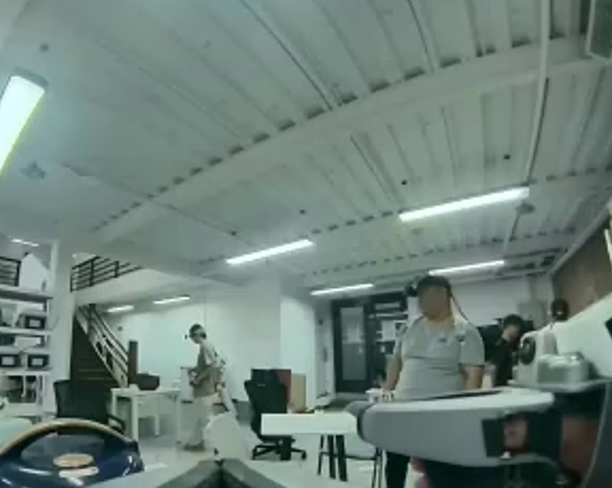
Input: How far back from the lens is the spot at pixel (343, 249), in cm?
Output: About 521.6cm.
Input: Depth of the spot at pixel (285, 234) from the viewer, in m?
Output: About 4.495m.
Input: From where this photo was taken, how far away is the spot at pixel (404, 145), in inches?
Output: About 111.7in.
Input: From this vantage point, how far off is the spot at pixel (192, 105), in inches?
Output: About 82.9in.
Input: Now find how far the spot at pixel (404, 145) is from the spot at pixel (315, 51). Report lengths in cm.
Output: About 125.9cm.
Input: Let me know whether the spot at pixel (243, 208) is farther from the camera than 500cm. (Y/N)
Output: N.
